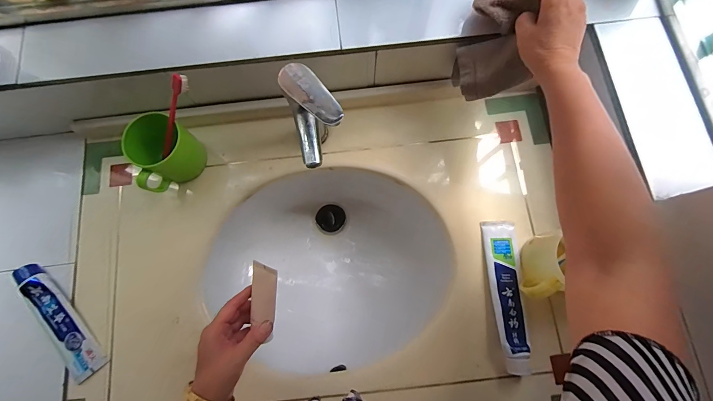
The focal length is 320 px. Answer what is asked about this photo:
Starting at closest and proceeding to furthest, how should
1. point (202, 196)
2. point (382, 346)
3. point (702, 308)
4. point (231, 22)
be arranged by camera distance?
point (702, 308), point (231, 22), point (202, 196), point (382, 346)

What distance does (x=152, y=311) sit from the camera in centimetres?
49.0

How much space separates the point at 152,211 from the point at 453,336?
0.533 metres

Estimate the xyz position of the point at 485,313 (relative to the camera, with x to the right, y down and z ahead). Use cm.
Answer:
(19.5, 17.0, 47.8)

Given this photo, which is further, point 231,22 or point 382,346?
point 382,346

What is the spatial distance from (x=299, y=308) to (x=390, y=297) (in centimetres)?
18.6

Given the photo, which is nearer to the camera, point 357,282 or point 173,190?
point 173,190

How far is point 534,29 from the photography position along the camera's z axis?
35.8cm

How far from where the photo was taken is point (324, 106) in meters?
0.360

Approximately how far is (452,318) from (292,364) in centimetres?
32.3

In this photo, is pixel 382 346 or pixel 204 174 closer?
pixel 204 174

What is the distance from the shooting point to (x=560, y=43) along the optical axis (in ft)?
1.110

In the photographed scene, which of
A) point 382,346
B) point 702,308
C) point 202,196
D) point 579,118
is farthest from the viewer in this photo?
point 382,346

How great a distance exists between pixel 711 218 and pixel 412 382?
415mm

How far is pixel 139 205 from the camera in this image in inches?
20.98

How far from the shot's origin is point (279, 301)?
63.2cm

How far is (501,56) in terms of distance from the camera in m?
0.408

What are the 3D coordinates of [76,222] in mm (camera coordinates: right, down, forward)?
(-457, 36, 517)

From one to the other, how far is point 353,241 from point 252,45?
41.1cm

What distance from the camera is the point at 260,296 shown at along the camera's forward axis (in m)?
0.395

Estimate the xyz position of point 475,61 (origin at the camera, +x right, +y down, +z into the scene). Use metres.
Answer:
(0.161, -0.187, 0.427)

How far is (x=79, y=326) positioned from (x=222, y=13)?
1.687 ft

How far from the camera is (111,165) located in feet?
1.782
